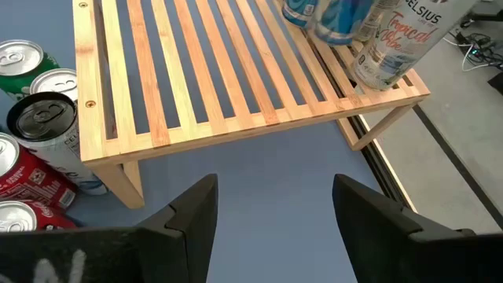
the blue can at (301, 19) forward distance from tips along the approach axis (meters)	0.258
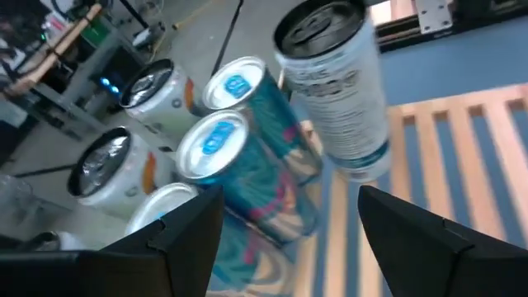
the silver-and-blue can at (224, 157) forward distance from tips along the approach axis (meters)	0.047
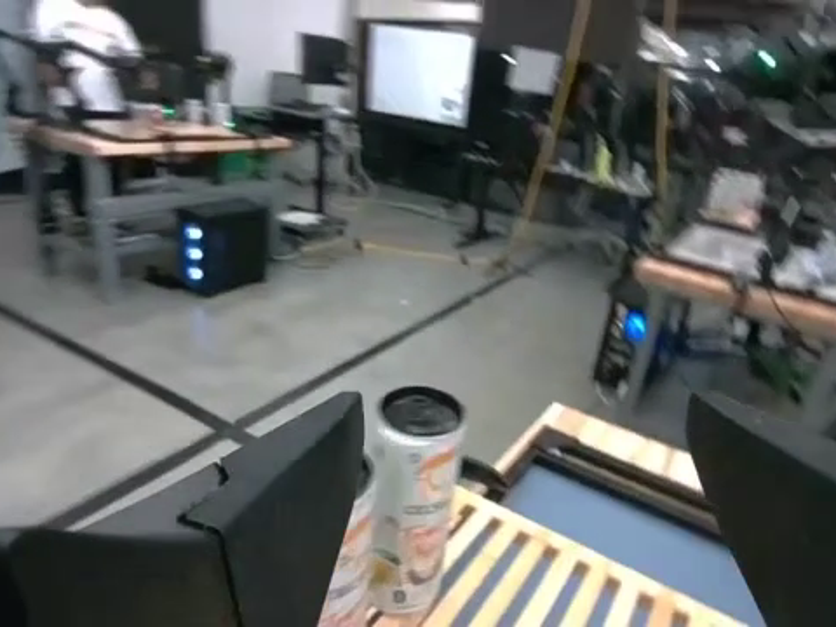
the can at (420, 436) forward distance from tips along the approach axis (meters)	0.197
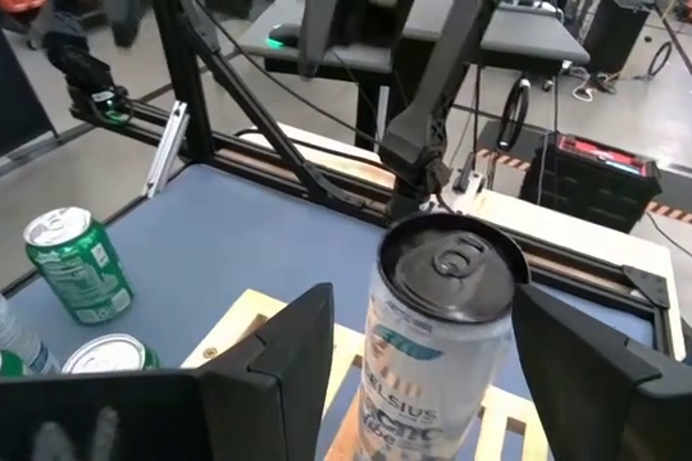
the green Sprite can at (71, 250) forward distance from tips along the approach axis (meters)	0.258
